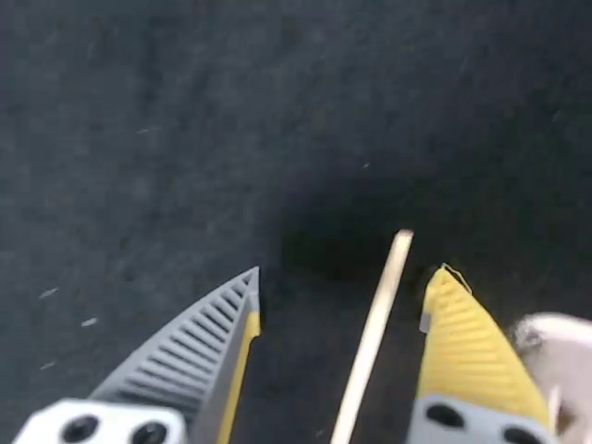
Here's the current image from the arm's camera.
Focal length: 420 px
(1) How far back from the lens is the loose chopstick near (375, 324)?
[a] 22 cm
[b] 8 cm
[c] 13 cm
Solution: c
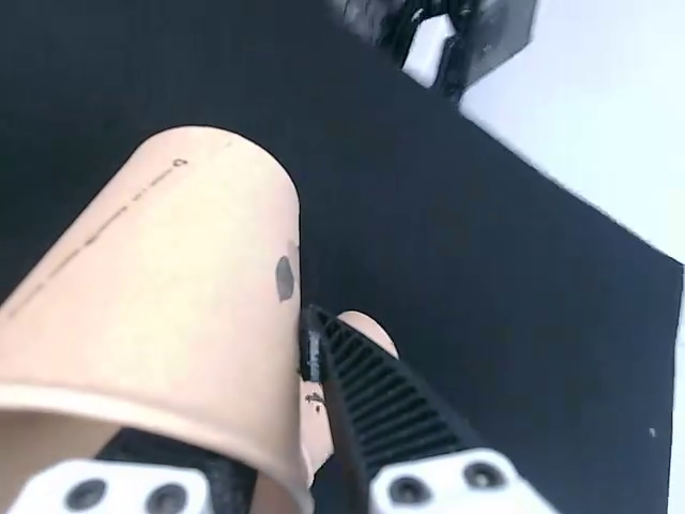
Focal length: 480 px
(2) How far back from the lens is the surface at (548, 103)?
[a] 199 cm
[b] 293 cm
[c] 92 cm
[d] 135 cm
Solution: c
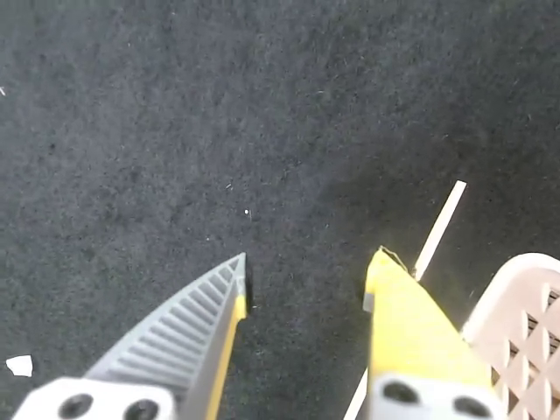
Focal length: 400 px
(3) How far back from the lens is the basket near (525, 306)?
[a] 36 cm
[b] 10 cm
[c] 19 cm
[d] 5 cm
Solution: c
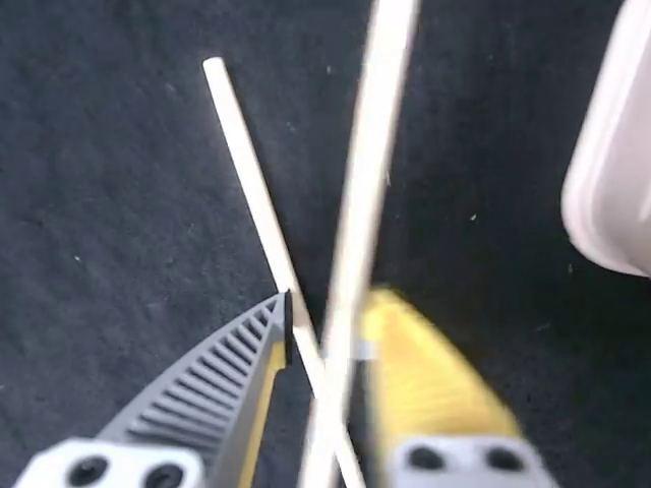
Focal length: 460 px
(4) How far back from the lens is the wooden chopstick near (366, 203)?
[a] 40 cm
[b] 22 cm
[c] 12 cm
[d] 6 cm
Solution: c
